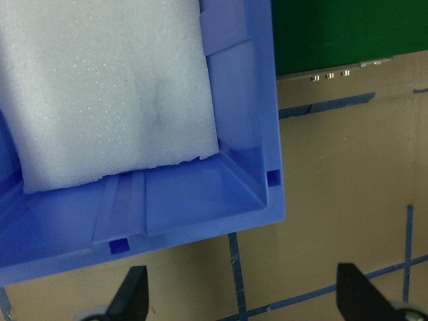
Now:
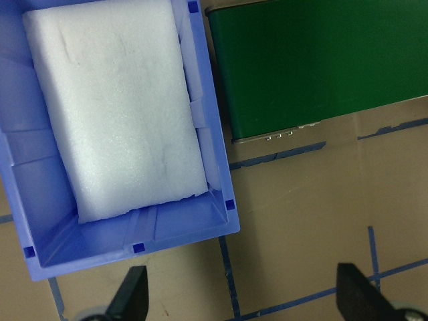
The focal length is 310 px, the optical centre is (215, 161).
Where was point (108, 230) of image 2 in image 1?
[69, 207]
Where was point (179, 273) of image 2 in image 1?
[171, 260]
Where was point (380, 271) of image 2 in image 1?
[412, 258]
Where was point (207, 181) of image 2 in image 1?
[219, 138]
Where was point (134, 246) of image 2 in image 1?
[111, 243]
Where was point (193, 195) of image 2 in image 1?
[197, 158]
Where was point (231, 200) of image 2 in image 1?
[277, 172]
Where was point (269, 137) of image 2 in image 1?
[316, 76]
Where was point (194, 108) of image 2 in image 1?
[212, 17]
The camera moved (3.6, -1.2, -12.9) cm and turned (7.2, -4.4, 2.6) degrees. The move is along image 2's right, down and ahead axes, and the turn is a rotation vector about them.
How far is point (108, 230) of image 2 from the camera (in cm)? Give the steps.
Same point in image 1: (69, 207)
Lens distortion: small
Without the rotation = (69, 207) rotated by (-7.2, 4.4, -2.6) degrees = (97, 252)
Disparity in y = 252 - 230 = 22 px
Pixels from centre = 252 - 161 = 91 px
Depth = (focal length * move down - pixels from centre * move ahead) / disparity = (310 * (-1.2) - 91 * (-12.9)) / 22 = (-372 - (-1173.9)) / 22 = 801.9 / 22 = 36.4 cm
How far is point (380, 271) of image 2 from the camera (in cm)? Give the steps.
Same point in image 1: (412, 258)
Lens distortion: small
Without the rotation = (412, 258) rotated by (-7.2, 4.4, -2.6) degrees = (464, 299)
Disparity in x = 464 - 380 = 84 px
Pixels from centre = 464 - 215 = 249 px
Depth = (focal length * move right - pixels from centre * move ahead) / disparity = (310 * 3.6 - 249 * (-12.9)) / 84 = (1116 - (-3212.1)) / 84 = 4328.1 / 84 = 51.5 cm
